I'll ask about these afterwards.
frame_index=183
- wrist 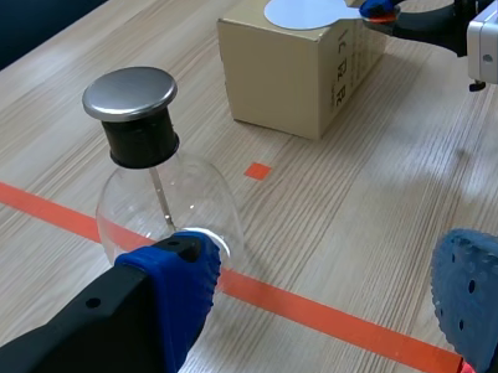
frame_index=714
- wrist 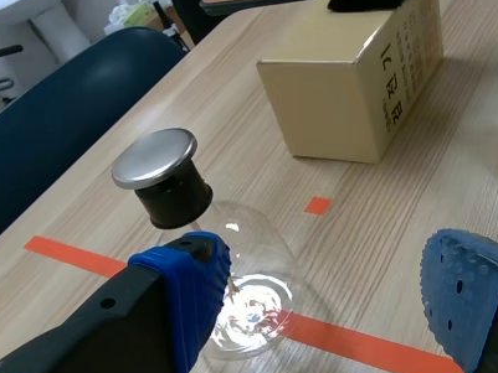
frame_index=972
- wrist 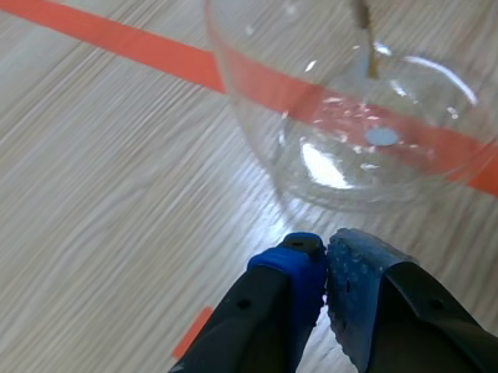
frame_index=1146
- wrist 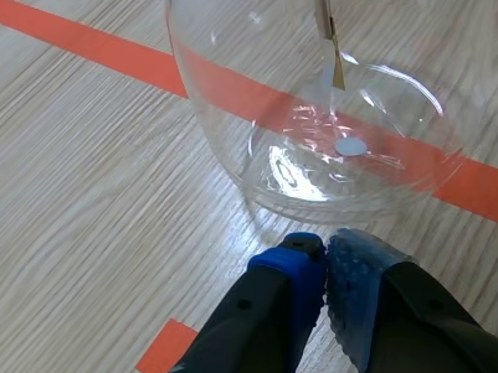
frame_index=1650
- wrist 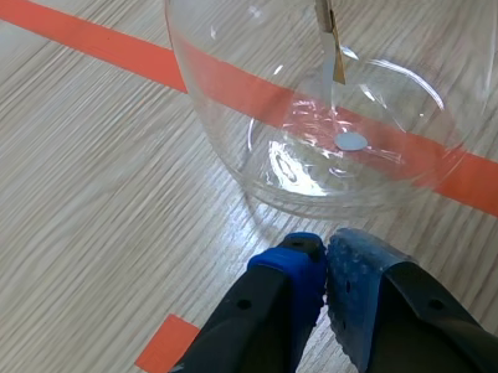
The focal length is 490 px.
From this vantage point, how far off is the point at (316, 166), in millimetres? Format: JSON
{"result_mm": 180}
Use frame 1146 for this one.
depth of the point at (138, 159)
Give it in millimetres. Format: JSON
{"result_mm": 214}
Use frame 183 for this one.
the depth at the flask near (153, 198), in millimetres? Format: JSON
{"result_mm": 296}
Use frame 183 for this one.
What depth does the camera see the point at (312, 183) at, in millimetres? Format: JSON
{"result_mm": 418}
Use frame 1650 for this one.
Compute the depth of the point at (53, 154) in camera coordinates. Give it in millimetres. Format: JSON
{"result_mm": 229}
